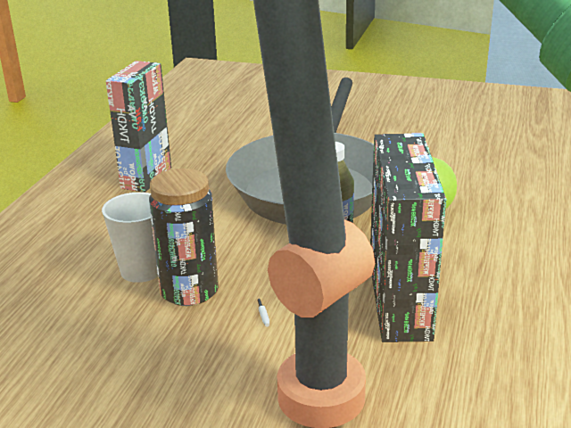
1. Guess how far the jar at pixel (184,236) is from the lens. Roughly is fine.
90 cm
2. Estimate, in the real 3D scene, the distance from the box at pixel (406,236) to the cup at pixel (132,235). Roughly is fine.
33 cm
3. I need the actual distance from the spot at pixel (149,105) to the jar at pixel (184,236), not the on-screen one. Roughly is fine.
34 cm
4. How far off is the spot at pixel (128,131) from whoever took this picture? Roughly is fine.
116 cm
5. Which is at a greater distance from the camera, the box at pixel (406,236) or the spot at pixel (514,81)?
The spot at pixel (514,81)
